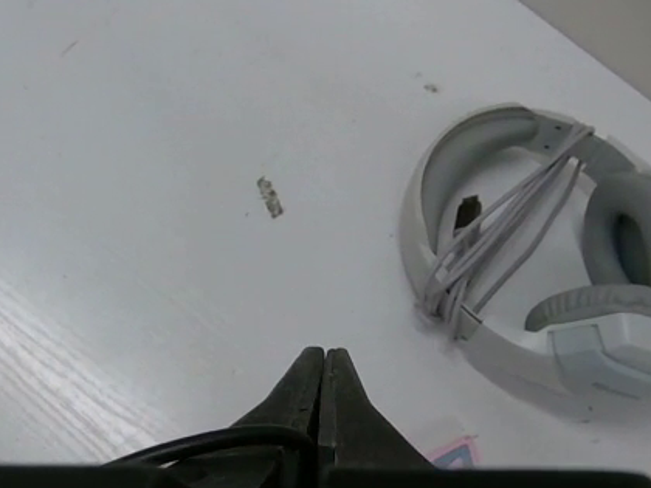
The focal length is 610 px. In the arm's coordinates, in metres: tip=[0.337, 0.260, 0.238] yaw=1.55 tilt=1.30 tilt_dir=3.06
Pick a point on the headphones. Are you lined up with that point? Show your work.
Headphones: pixel (639, 333)
Where the gripper would land if lowered straight down: (256, 471)
Offset right in the picture ≈ 0.195 m
Offset up in the picture ≈ 0.067 m
Picture right, in the arm's axes = (cos(yaw), sin(yaw)) = (cos(1.55), sin(1.55)) = (0.021, 1.000)
Picture up, in the arm's axes = (-sin(yaw), cos(yaw)) = (-1.000, 0.021)
Move = offset right × picture right + offset up × picture up = 0.195 × (0.021, 1.000) + 0.067 × (-1.000, 0.021) = (-0.063, 0.196) m
Goal = tip + move = (0.337, 0.260) + (-0.063, 0.196) = (0.274, 0.456) m
Distance to move = √((-0.063)² + 0.196²) = 0.206 m
Lined up (within 0.02 m)? 0.206 ≥ 0.02, so no
